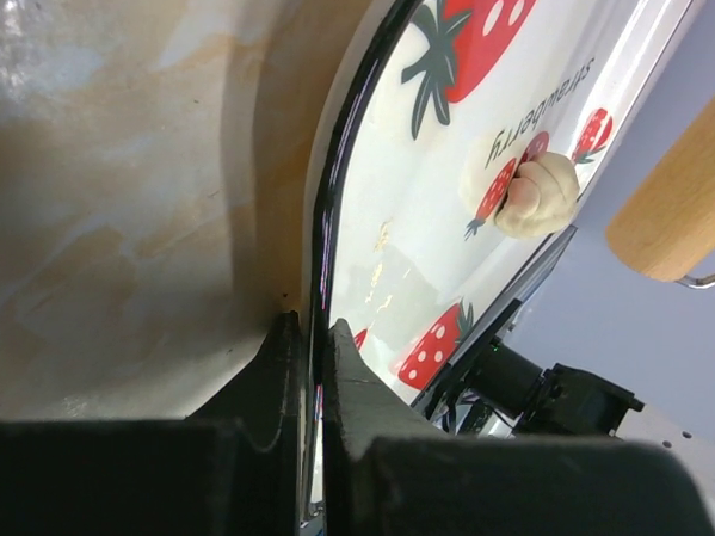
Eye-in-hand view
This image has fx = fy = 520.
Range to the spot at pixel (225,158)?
Approx. 9.0 cm.
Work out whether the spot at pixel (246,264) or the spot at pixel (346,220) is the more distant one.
The spot at pixel (346,220).
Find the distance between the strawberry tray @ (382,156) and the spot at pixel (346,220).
Approx. 1.9 cm.
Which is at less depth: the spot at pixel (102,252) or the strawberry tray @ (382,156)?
The spot at pixel (102,252).
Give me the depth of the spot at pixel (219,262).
Approx. 10.5 cm.
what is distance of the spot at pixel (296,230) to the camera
Approx. 12.3 cm.
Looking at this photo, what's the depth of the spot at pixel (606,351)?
Approx. 83.4 cm.
